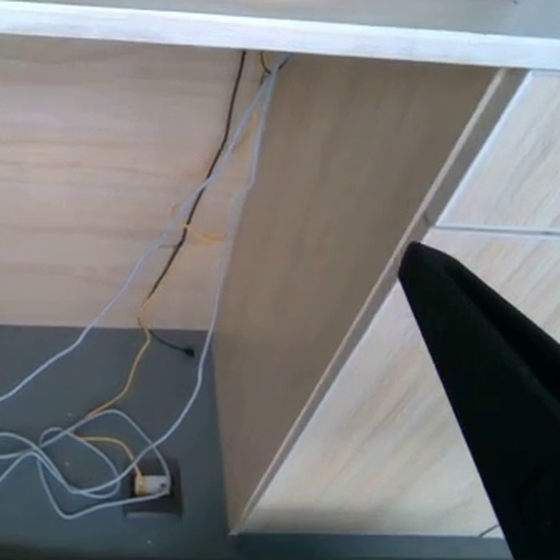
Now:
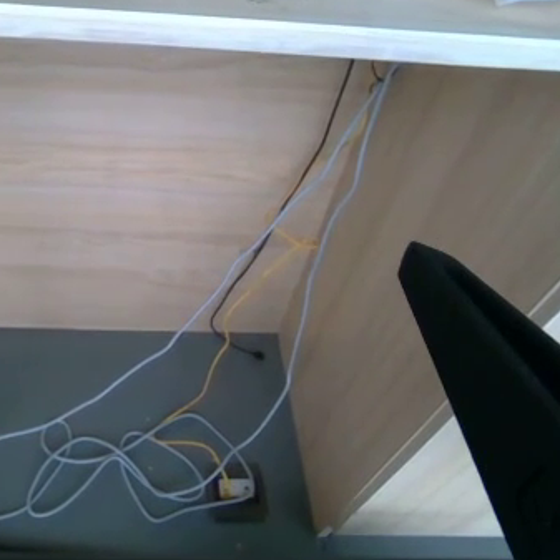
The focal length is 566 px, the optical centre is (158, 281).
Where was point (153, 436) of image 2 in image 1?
[73, 432]
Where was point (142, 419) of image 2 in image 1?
[63, 415]
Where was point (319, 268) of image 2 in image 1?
[236, 264]
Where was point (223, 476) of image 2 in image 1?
[137, 472]
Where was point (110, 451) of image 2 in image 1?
[27, 446]
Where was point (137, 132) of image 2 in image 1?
[39, 124]
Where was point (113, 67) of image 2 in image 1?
[6, 58]
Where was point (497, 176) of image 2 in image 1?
[347, 168]
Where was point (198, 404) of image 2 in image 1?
[121, 400]
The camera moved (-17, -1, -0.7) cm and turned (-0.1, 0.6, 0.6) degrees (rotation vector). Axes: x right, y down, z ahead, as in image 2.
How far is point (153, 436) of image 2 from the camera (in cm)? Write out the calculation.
In image 1: (73, 432)
Lens distortion: small
Without the rotation = (73, 432) rotated by (0.1, -0.6, -0.6) degrees = (69, 432)
Parallax in x = 69 - 153 = -84 px
Pixels from centre = 69 - 158 = -89 px
Depth = (focal length · move right - pixels from centre · move ahead) / parallax = (566 · (-17) - (-89) · (-0.7)) / (-84) = (-9622 - 62.3) / (-84) = -9684.3 / (-84) = 115.3 cm
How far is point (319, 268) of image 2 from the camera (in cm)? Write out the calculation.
In image 1: (236, 264)
Lens distortion: small
Without the rotation = (236, 264) rotated by (0.1, -0.6, -0.6) degrees = (230, 262)
Parallax in x = 230 - 319 = -89 px
Pixels from centre = 230 - 158 = 72 px
Depth = (focal length · move right - pixels from centre · move ahead) / parallax = (566 · (-17) - 72 · (-0.7)) / (-89) = (-9622 - (-50.4)) / (-89) = -9571.6 / (-89) = 107.5 cm
